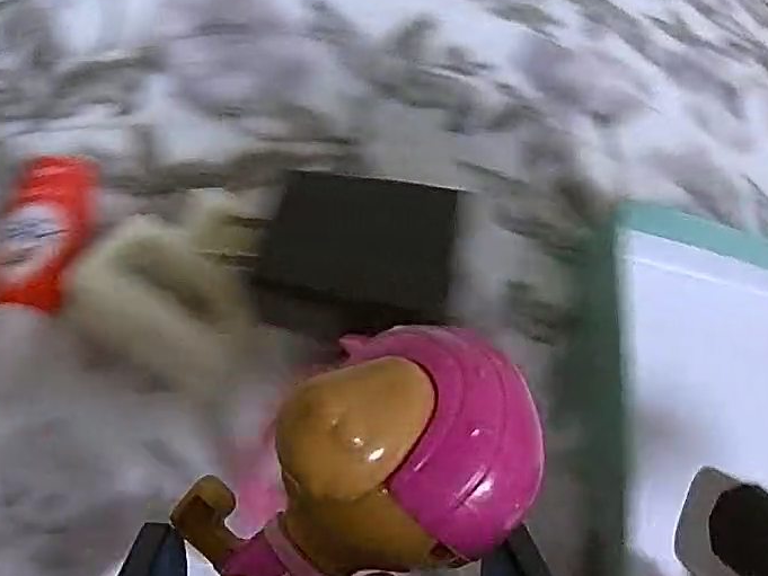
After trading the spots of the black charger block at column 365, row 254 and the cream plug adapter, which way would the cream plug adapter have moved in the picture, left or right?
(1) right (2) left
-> 1
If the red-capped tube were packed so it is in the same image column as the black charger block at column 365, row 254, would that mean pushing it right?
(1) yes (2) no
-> 1
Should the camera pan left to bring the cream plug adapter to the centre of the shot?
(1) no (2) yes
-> 2
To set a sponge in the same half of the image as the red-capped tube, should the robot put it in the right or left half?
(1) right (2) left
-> 2
